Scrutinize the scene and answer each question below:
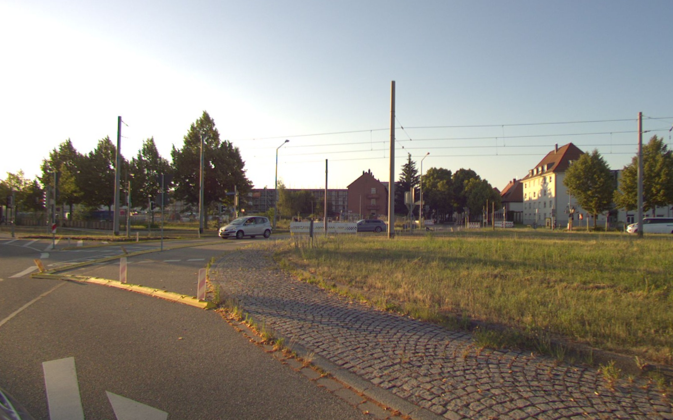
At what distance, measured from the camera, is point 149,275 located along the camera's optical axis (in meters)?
10.5

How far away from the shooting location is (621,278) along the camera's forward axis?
6845 millimetres

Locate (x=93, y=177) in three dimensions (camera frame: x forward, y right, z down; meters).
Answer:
(62.12, -35.44, -4.61)

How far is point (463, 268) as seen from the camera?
878 centimetres

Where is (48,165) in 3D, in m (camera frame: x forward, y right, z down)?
(67.72, -45.77, -6.90)

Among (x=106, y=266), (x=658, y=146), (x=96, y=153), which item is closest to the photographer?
(x=106, y=266)

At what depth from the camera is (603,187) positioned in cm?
6164

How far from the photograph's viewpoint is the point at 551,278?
708 centimetres

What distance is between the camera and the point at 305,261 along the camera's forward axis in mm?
10821

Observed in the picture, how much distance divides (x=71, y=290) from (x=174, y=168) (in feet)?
158

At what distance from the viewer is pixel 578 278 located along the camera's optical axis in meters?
6.96

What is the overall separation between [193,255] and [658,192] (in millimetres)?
57404

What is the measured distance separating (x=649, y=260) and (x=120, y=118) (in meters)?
32.3

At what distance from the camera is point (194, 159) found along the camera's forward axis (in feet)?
184

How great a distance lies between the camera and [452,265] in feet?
30.1

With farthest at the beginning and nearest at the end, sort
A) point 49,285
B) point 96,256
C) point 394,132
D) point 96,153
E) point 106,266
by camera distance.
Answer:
point 96,153 > point 394,132 > point 96,256 > point 106,266 > point 49,285

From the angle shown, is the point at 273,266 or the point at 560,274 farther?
the point at 273,266

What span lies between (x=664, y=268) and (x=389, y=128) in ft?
53.2

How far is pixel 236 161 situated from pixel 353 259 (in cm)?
4733

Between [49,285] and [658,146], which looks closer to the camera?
[49,285]

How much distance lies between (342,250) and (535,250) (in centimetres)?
583

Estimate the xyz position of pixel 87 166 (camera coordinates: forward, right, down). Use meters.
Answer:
(61.85, -36.26, -6.12)

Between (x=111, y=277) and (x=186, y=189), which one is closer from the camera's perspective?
(x=111, y=277)
